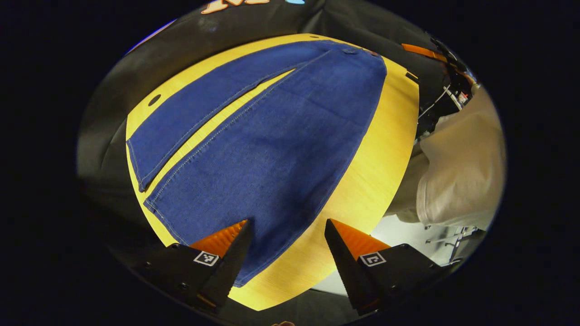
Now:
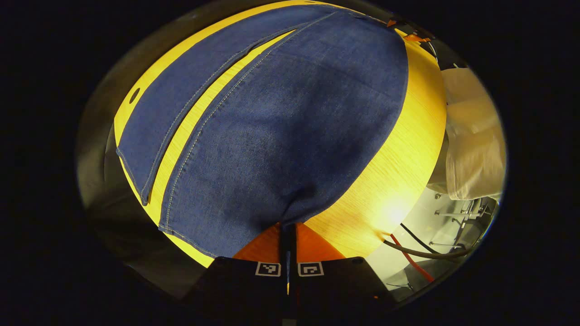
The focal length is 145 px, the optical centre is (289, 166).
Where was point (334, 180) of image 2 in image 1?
[310, 182]
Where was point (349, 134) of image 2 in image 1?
[323, 149]
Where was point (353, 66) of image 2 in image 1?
[332, 101]
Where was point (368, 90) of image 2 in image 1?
[341, 119]
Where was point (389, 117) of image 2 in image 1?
[357, 137]
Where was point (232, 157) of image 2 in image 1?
[233, 160]
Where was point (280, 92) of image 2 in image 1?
[275, 118]
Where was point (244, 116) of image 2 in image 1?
[247, 132]
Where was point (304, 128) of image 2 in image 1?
[290, 143]
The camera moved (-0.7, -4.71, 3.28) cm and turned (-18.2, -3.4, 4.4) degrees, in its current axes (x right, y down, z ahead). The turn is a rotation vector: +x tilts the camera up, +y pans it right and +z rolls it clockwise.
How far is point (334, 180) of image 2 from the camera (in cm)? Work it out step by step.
Match in image 1: (310, 182)
Lens distortion: small
Corrected for the turn = (310, 182) rotated by (18.2, 3.4, -4.4) degrees = (319, 133)
Disparity in y = 133 − 180 = -47 px
Pixels from centre = 133 − 166 = -33 px
Depth = (focal length × move down − pixels from centre × move ahead) ÷ disparity = (145 × (-4.71) − (-33) × 3.28) ÷ (-47) = (-682.95 − (-108.24)) ÷ (-47) = -574.71 ÷ (-47) = 12.2 cm
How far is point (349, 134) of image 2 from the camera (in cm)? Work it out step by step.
Match in image 1: (323, 149)
Lens distortion: too large to triangulate
Estimated depth ≈ 12.2 cm
